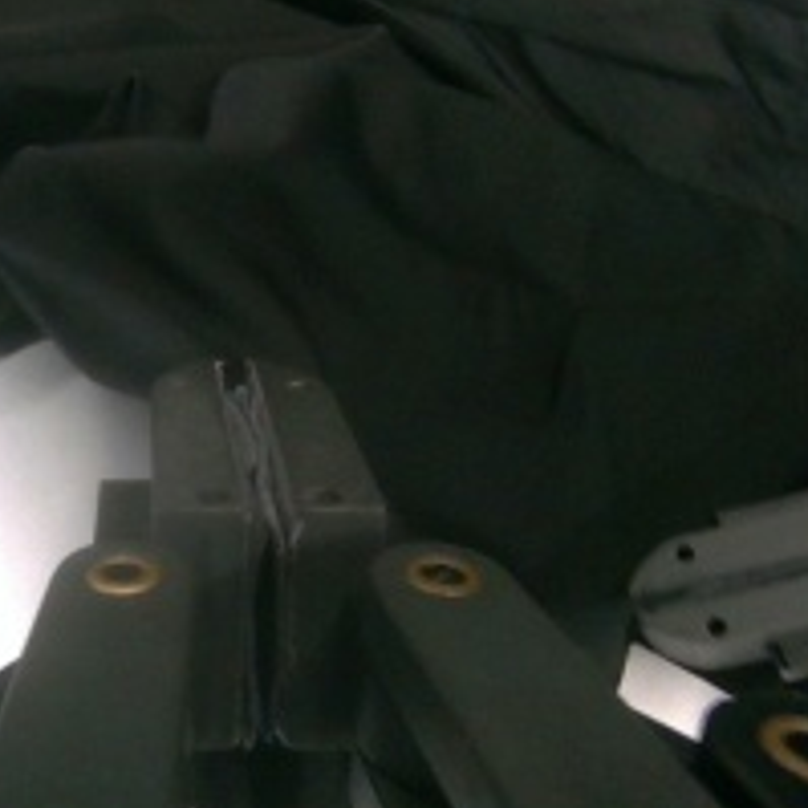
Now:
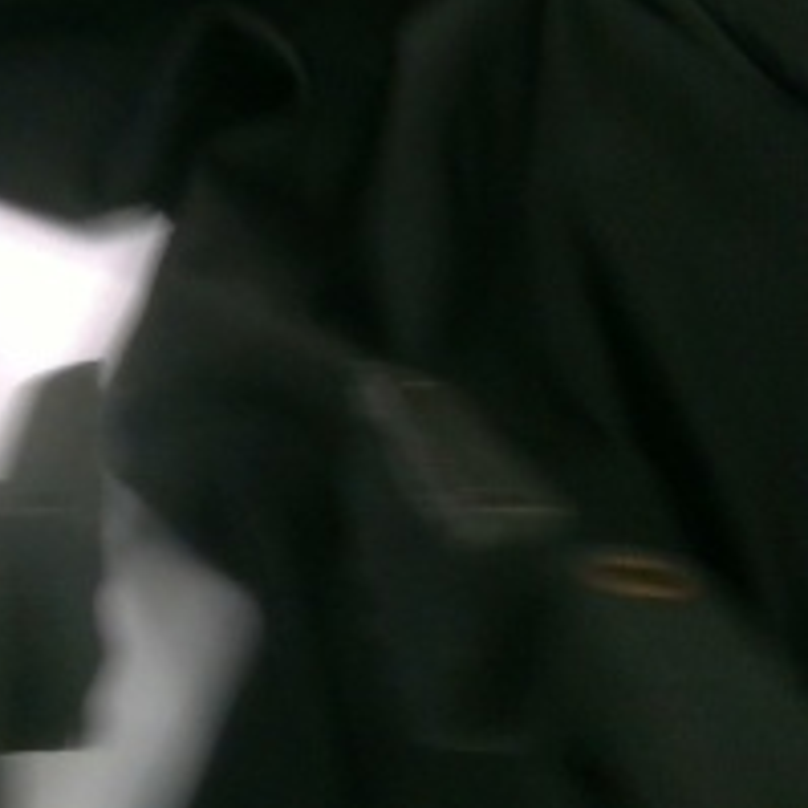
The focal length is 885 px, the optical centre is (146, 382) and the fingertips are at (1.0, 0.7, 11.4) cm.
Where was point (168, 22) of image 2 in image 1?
[72, 147]
